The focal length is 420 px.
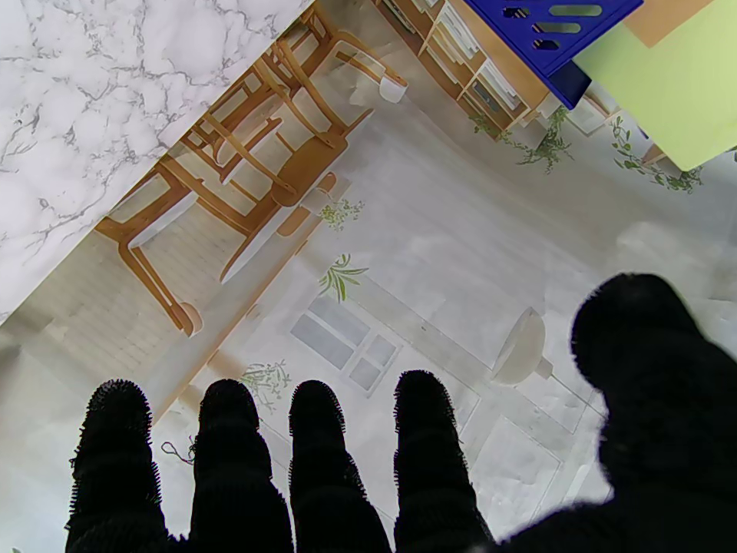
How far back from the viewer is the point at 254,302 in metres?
0.608

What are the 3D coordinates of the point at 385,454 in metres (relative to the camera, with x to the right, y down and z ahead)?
(0.023, 0.255, 0.602)

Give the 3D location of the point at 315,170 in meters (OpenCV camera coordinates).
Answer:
(-0.091, -0.176, 0.697)

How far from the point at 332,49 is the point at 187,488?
723mm

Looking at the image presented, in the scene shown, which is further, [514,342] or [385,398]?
[514,342]

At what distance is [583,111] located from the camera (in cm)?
92.6

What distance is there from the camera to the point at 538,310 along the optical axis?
2.417ft

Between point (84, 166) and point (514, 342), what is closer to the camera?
point (84, 166)

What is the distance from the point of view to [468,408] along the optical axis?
2.135 feet

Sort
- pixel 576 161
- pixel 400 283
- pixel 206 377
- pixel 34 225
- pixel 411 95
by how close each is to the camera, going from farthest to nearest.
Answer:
pixel 576 161
pixel 411 95
pixel 400 283
pixel 206 377
pixel 34 225

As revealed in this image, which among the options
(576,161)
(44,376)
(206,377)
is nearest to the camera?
(44,376)

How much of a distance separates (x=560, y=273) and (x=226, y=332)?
1.915 ft

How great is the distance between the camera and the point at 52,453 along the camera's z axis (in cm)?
44.0

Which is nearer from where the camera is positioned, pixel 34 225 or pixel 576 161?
pixel 34 225

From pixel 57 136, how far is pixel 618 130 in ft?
3.425

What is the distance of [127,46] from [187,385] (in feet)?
1.405

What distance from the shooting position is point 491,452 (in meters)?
0.647

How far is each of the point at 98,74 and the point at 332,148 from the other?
1.595 ft

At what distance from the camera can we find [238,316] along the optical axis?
1.956 feet

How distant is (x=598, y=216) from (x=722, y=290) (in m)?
0.318

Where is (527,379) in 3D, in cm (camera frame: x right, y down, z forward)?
(25.3, 16.6, 69.4)

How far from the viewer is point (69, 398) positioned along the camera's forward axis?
466mm

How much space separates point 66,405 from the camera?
46.1 cm
